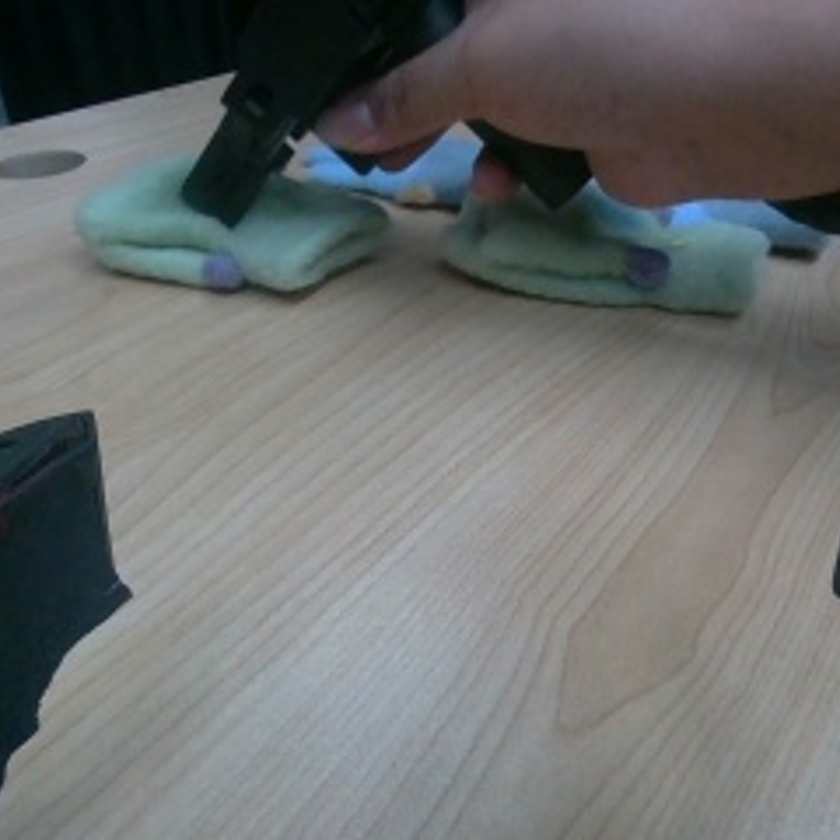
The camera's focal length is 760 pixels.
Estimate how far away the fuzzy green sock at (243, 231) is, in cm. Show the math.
Real span ≈ 11.2 cm
Endpoints: (86, 200), (364, 255)
Span in the image = √((364 − 86)² + (255 − 200)²) = 283 px
Distance from the camera = focal length × real span ÷ span in the image = 760 × 11.2 ÷ 283 = 30.1 cm
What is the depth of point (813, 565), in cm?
17.5
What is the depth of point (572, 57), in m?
0.20
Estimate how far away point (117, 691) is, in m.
0.15
